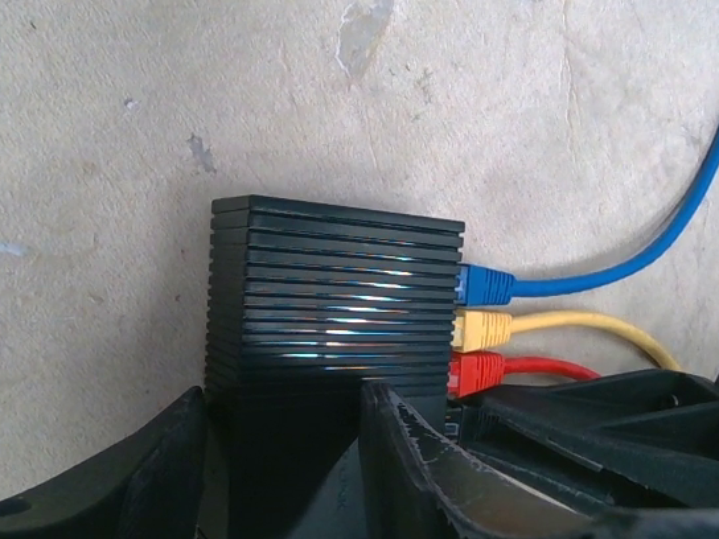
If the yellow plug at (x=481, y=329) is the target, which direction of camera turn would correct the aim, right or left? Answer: right
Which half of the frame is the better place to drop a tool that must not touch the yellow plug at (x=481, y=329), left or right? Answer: left
